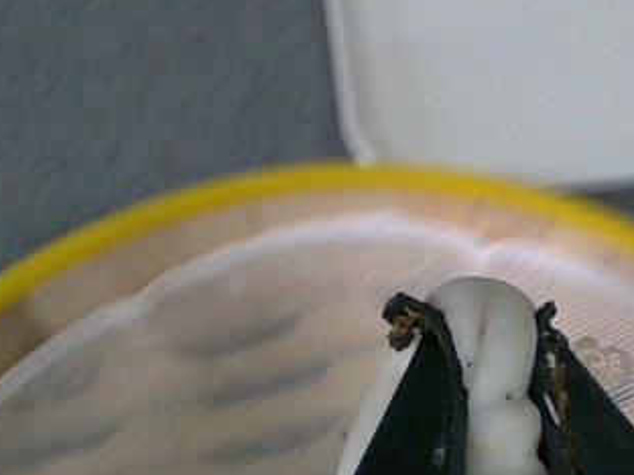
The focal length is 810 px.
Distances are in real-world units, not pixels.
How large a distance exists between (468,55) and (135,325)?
0.543ft

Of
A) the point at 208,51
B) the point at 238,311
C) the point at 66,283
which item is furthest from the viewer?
the point at 208,51

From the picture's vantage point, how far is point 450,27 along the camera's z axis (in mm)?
303

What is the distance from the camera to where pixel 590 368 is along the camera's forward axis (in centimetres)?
18.6

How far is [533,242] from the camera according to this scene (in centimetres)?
18.3

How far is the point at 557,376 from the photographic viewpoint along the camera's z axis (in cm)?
8.3

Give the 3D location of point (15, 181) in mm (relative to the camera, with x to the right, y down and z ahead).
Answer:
(-95, -18, 269)

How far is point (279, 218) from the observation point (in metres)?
0.189

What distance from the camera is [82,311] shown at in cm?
18.5

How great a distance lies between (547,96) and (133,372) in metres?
0.172

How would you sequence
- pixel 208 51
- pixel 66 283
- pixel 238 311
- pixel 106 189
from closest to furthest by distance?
pixel 66 283, pixel 238 311, pixel 106 189, pixel 208 51

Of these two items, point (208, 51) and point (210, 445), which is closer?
point (210, 445)

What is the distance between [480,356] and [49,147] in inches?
8.70

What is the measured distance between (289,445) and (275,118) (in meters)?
0.127

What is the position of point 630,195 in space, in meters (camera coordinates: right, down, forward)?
(0.101, -0.013, 0.252)

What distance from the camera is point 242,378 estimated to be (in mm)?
194

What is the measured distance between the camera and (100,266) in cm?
17.8

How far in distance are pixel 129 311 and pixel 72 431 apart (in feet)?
0.092

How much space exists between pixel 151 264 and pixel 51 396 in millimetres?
36

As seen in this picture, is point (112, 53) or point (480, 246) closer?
point (480, 246)

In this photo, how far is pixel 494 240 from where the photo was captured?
0.186 meters

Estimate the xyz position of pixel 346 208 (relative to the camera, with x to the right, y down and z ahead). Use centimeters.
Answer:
(0.7, -0.7, 18.8)

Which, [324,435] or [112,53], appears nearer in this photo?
[324,435]
